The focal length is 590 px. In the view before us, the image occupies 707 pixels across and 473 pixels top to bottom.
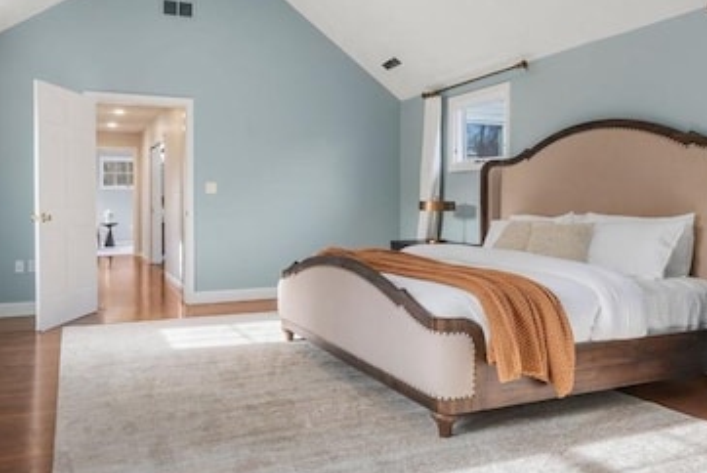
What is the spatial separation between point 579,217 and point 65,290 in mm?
4294

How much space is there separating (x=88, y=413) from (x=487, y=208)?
3.93 meters

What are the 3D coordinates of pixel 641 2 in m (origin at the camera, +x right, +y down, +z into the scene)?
(2.00, -1.64, 4.15)

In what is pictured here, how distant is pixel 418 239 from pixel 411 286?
11.5ft

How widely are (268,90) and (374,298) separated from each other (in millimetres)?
3866

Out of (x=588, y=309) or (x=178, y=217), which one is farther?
(x=178, y=217)

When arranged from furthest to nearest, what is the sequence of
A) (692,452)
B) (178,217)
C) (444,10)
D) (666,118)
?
(178,217), (444,10), (666,118), (692,452)

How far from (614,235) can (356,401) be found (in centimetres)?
201

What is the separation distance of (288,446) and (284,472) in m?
0.24

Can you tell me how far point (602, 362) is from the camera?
320 centimetres

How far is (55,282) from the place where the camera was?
492cm

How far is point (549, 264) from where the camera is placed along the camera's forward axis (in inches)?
141

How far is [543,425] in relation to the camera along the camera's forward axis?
118 inches

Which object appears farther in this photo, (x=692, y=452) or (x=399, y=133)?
(x=399, y=133)

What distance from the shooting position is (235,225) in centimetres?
637

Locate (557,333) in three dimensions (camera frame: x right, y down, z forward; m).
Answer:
(0.98, 0.46, 2.98)

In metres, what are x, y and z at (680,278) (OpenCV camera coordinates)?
(1.97, 0.24, 3.76)

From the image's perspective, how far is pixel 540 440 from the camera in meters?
2.81

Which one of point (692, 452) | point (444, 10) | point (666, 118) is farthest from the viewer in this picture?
point (444, 10)

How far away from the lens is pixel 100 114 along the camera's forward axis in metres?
8.13

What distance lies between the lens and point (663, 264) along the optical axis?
3.68m

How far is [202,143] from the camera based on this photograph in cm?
613

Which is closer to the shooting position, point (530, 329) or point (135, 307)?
point (530, 329)
